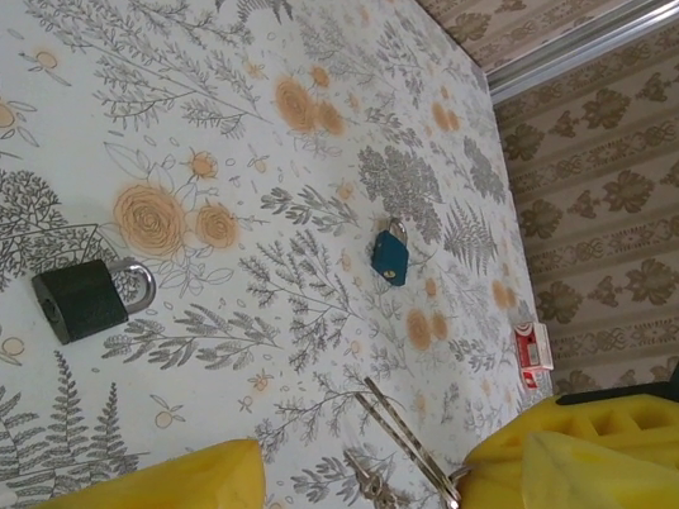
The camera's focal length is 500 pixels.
Q: Between the red-and-white box at x=532, y=355 and the dark padlock at x=89, y=298, what's closest to the camera? Tell me briefly.
A: That's the dark padlock.
Q: Estimate the actual length of the dark padlock at x=89, y=298. [centimetres] Tell me briefly.
A: My estimate is 5.4 centimetres.
Q: Say how far the dark padlock at x=89, y=298 is from the red-and-white box at x=532, y=355. [centimetres] Tell me briefly.
A: Just about 52.8 centimetres.
Q: What's the minimum gripper opening that fits around the dark padlock at x=89, y=298 (centimetres)? Tell me briefly.
A: Maybe 3.1 centimetres.
